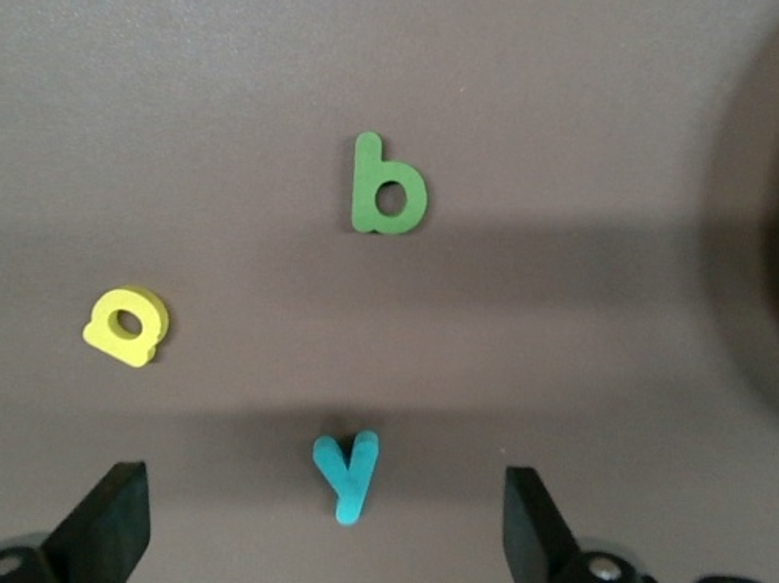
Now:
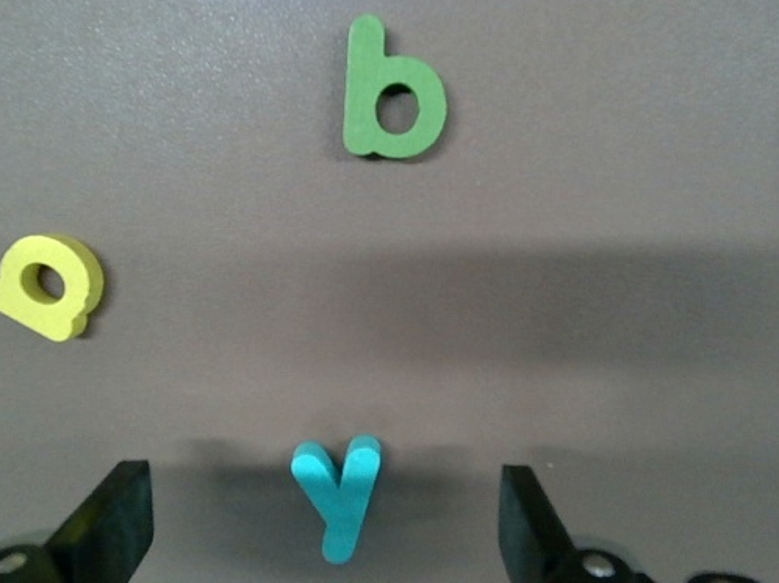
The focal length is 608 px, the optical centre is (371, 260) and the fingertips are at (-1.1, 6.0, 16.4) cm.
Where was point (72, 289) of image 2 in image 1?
[148, 329]
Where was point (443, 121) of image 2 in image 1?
[425, 207]
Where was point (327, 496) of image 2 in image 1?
[339, 475]
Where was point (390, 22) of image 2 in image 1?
[384, 134]
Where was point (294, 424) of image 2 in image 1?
[313, 423]
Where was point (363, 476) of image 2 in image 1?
[366, 462]
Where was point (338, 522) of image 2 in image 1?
[348, 495]
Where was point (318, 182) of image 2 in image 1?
[331, 249]
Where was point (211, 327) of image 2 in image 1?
[250, 354]
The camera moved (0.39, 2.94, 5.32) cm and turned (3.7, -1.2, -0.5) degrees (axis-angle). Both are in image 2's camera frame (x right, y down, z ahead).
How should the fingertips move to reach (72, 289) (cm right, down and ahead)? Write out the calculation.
Match in image 1: (148, 329)
Lens distortion: small
Corrected for the turn = (148, 329) rotated by (-3.7, 1.2, 0.5) degrees = (160, 367)
Disparity in x = 160 - 72 = 88 px
Pixels from centre = 160 - 371 = -211 px
Depth = (focal length × move right - pixels from centre × move ahead) / disparity = (608 × 0.39 - (-211) × 5.32) / 88 = (237.12 - (-1122.52)) / 88 = 1359.64 / 88 = 15.5 cm
Right of the camera = (x - centre x) × depth / focal length = (72 - 371) × 15.5 / 608 = -7.6 cm
Down from the camera = (y - centre y) × depth / focal length = (289 - 260) × 15.5 / 608 = 0.7 cm
From the fingertips = (right, down, depth) - fingertips = (-7.6, 0.7, 15.5) - (-1.1, 6.0, 16.4) = (-6.5, -5.3, -0.9) cm
Would the fingertips close on that exact spot? no
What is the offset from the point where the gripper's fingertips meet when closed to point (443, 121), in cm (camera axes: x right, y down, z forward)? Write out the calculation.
Match in image 1: (425, 207)
Lens distortion: small
Corrected for the turn = (425, 207) rotated by (-3.7, 1.2, 0.5) degrees = (438, 247)
Disparity in y = 247 - 121 = 126 px
Pixels from centre = 247 - 260 = -13 px
Depth = (focal length × move down - pixels from centre × move ahead) / disparity = (608 × 2.94 - (-13) × 5.32) / 126 = (1787.52 - (-69.16)) / 126 = 1856.68 / 126 = 14.7 cm
Right of the camera = (x - centre x) × depth / focal length = (443 - 371) × 14.7 / 608 = 1.7 cm
Down from the camera = (y - centre y) × depth / focal length = (121 - 260) × 14.7 / 608 = -3.4 cm
From the fingertips = (right, down, depth) - fingertips = (1.7, -3.4, 14.7) - (-1.1, 6.0, 16.4) = (2.8, -9.4, -1.7) cm
Would the fingertips close on that exact spot? no
